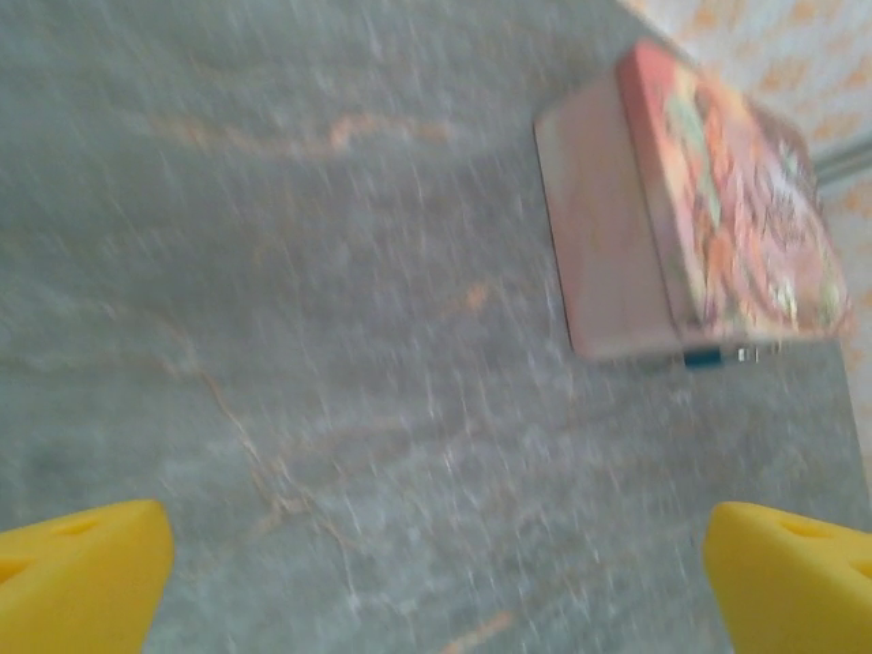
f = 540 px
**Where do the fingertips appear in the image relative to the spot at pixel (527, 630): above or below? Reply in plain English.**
The fingertips appear above the spot at pixel (527, 630) in the image.

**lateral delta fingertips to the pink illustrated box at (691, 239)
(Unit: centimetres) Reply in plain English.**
To line the gripper up with the pink illustrated box at (691, 239), it needs to move 14 cm right.

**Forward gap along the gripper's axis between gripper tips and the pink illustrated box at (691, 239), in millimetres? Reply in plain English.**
Along the tool axis, the pink illustrated box at (691, 239) sits beyond the tool tip by 212 mm.

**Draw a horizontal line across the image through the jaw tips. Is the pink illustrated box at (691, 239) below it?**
No.

